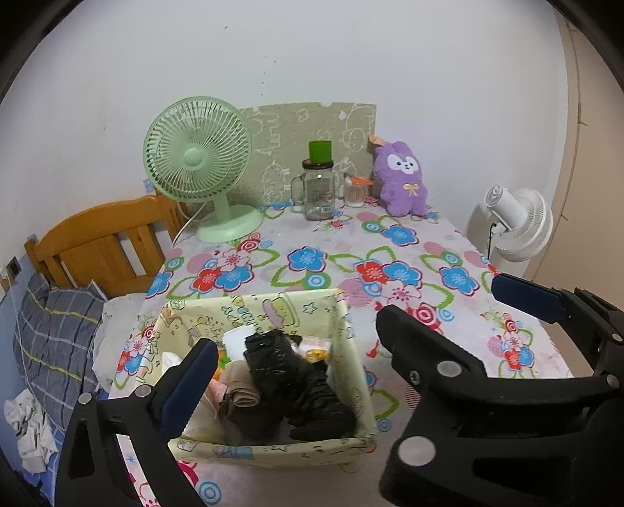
range to the green lid near <320, 152> (cm): 46.8
the white fan near <515, 226> depth (from camera) (cm): 59.2
deeper object, the beige roll near <241, 394> vs the purple plush rabbit near <400, 183>: purple plush rabbit
depth of the crumpled black plastic bag near <272, 351> (cm): 16.6
the green desk fan near <198, 156> observed depth (cm): 34.4
point <367, 380> → the pale yellow cartoon-print fabric basket near <249, 312> length (cm): 15.4
